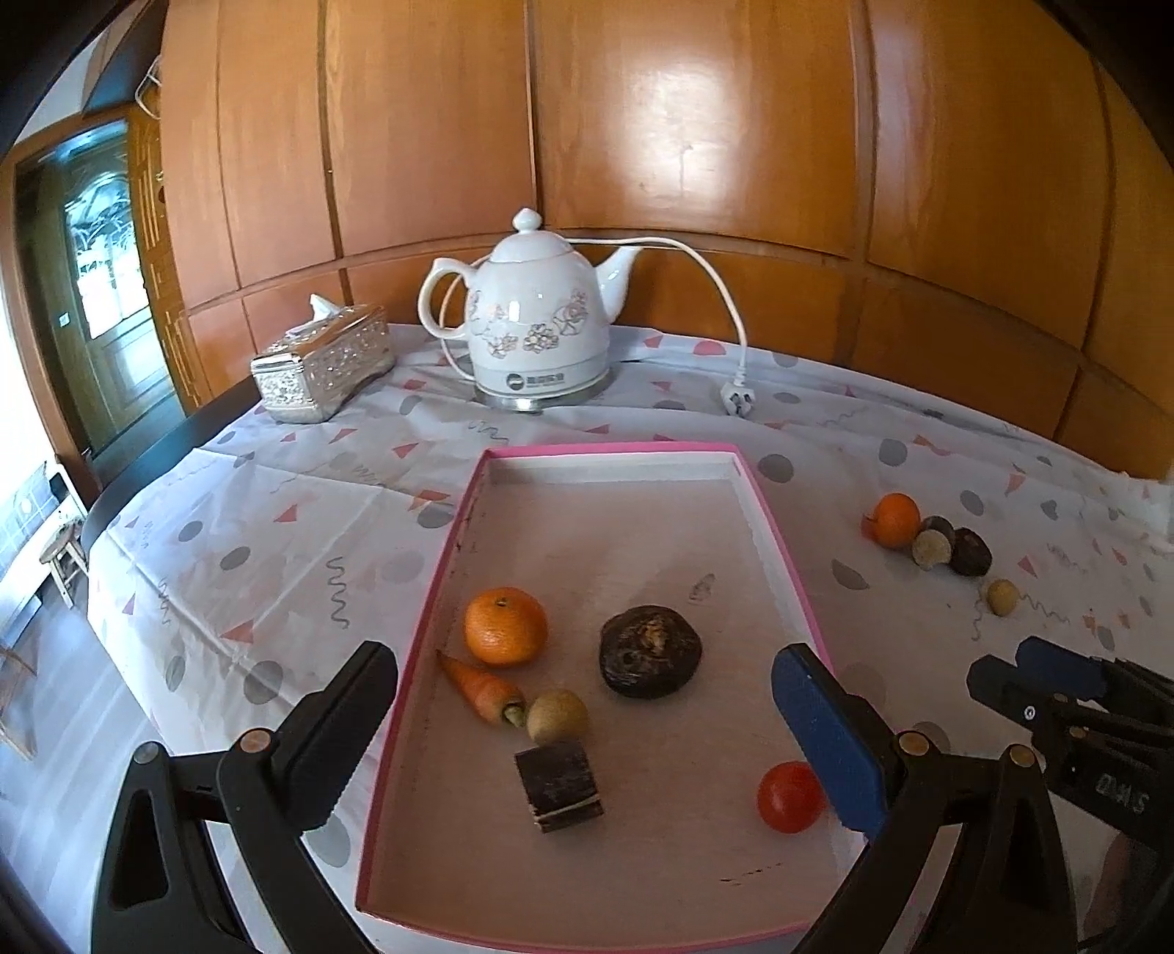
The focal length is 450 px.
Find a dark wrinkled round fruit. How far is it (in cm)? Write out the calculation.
Pixel: (650, 650)
Edge pixels: (599, 652), (701, 652)
Apparent span = 701 - 599 = 102 px
Actual span ≈ 4.7 cm
Distance = focal length · actual span / apparent span = 450 · 4.7 / 102 = 20.7 cm
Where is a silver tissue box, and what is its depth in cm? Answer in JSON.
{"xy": [320, 362], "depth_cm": 43.7}
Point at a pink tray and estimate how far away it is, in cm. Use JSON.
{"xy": [596, 528], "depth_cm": 29.0}
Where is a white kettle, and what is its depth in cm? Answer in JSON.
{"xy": [540, 312], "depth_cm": 37.8}
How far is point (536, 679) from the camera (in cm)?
20.5
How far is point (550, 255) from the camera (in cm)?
37.2
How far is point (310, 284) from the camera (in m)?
0.632
